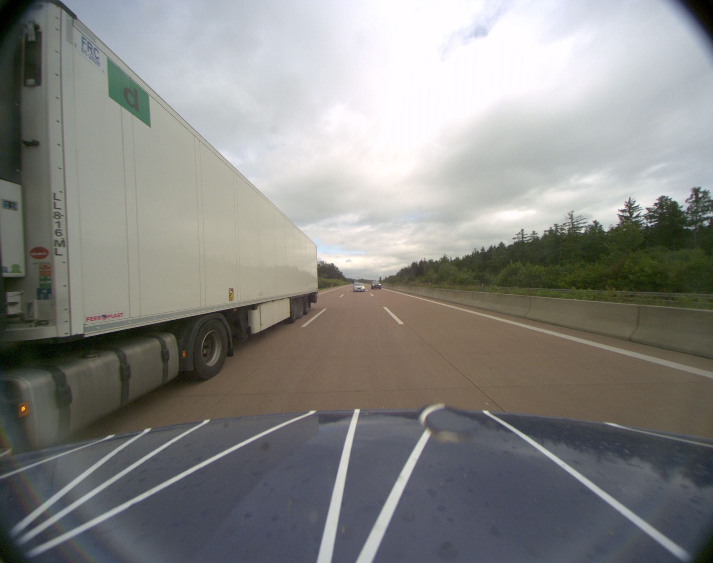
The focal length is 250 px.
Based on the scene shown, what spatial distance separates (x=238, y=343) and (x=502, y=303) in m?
10.5

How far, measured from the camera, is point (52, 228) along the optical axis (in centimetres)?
222

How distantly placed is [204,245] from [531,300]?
403 inches

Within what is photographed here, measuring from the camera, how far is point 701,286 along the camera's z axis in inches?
1215

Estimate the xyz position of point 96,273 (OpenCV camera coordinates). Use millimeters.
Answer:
(-2474, -102, 2372)

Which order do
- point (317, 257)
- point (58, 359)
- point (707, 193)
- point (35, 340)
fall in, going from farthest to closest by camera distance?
point (707, 193) → point (317, 257) → point (58, 359) → point (35, 340)

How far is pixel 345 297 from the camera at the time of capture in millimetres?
25468

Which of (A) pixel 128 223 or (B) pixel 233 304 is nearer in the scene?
(A) pixel 128 223

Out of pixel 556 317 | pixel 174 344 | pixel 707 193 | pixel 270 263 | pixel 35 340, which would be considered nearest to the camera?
pixel 35 340

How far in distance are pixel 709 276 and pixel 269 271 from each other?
5033cm

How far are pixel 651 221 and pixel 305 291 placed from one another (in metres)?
104

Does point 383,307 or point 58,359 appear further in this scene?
point 383,307

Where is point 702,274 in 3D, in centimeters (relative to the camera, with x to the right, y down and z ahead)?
(4323, -128, 3145)

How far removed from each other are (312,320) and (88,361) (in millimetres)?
8536

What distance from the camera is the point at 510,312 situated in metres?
10.2

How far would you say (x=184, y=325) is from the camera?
11.7ft

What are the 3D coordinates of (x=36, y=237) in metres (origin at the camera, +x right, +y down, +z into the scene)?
(-2.67, -0.38, 2.08)

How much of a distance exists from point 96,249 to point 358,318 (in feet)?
31.0

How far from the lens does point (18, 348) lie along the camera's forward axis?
6.06 feet

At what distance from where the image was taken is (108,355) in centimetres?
330

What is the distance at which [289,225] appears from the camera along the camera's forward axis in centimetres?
924

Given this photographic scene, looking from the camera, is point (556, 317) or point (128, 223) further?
point (556, 317)

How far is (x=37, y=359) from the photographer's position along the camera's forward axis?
201cm
